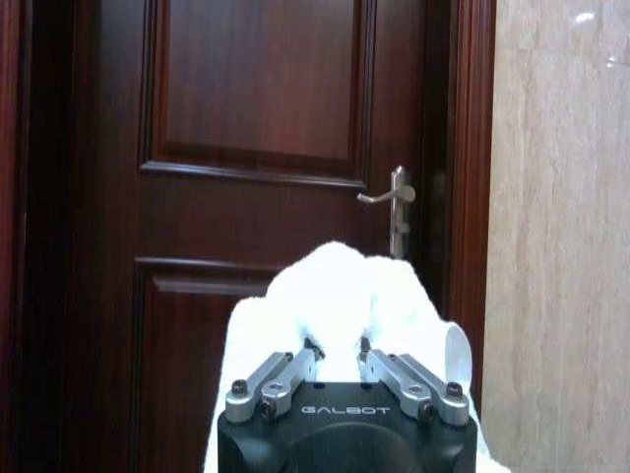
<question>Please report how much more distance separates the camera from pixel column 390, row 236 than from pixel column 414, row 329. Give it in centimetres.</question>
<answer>About 45.8 cm further away.</answer>
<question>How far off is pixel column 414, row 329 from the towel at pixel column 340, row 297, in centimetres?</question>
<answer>It's about 6.0 cm.</answer>
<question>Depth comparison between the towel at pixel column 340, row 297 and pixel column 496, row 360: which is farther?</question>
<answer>Pixel column 496, row 360 is deeper.</answer>
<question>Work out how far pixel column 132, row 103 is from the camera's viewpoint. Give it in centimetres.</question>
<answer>Roughly 61.3 cm from the viewpoint.</answer>
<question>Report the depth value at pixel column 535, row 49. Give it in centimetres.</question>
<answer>About 61.8 cm from the camera.</answer>
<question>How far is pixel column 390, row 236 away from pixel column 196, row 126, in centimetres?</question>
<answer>That's roughly 42.6 cm.</answer>
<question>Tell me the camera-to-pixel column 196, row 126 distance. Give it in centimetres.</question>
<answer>That's 63.1 cm.</answer>
